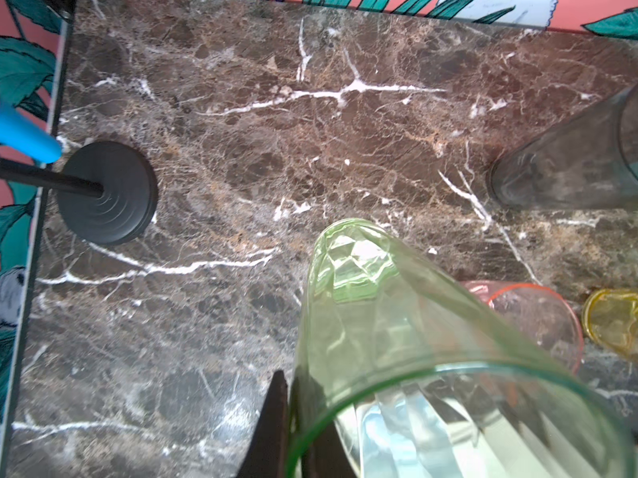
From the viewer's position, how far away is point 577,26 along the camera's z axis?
342 mm

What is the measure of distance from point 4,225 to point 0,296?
86 mm

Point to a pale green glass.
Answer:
(394, 331)

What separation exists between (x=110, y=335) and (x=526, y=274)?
483 mm

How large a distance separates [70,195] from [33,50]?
20.4cm

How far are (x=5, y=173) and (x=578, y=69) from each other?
0.573 meters

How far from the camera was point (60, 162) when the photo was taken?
0.294 m

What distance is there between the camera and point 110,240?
28.5 centimetres

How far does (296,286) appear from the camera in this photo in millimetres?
311

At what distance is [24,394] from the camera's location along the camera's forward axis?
290 millimetres

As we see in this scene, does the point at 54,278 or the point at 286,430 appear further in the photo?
the point at 54,278

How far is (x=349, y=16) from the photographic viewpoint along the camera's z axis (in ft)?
1.041

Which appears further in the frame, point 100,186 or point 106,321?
point 106,321

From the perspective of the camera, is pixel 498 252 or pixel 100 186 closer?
pixel 100 186

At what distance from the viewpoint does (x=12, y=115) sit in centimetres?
16.8

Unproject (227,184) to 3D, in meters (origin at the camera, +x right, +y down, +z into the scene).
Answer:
(-0.109, -0.061, 0.307)

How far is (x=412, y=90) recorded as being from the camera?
12.66 inches

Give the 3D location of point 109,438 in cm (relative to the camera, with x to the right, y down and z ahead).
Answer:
(-24.5, 21.8, 29.6)
